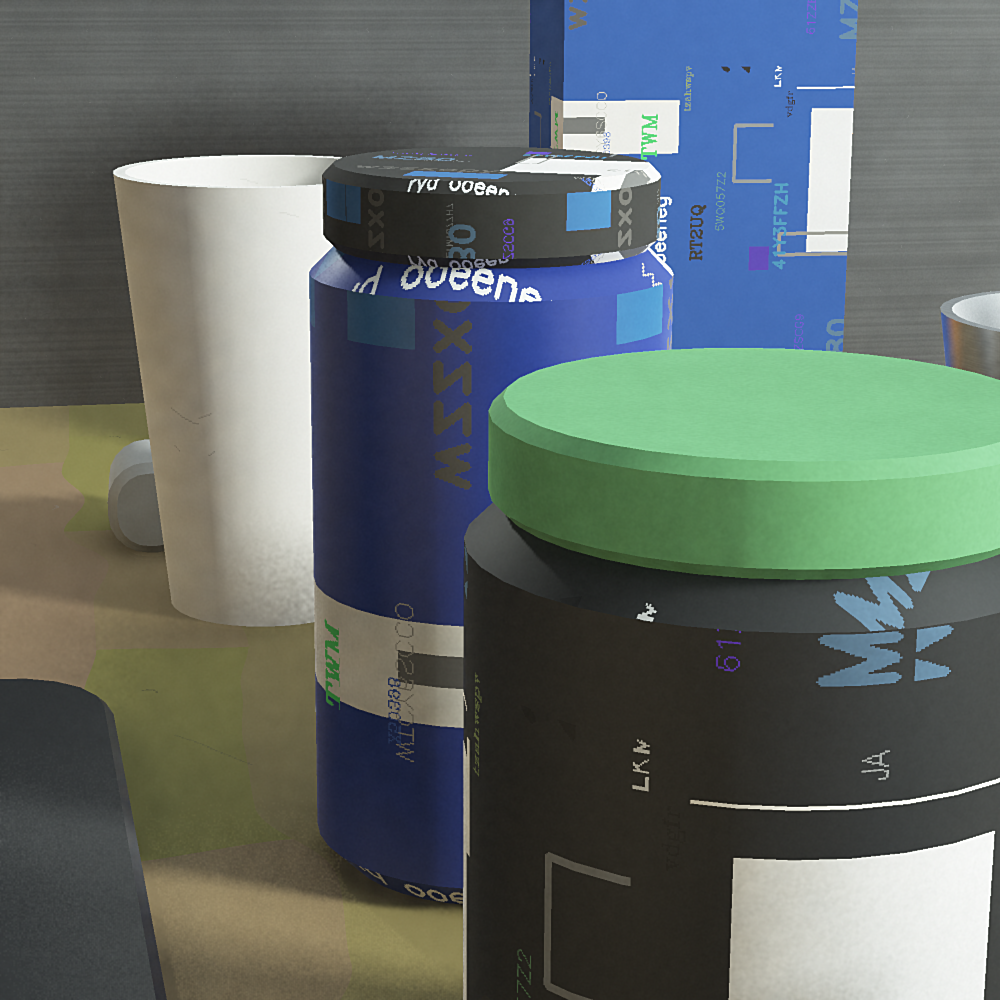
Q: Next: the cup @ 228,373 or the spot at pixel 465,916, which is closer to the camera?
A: The spot at pixel 465,916.
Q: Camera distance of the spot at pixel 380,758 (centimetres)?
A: 42.1 cm.
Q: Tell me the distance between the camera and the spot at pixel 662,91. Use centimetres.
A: 75.7 cm.
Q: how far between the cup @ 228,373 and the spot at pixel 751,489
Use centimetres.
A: 31.1 cm.
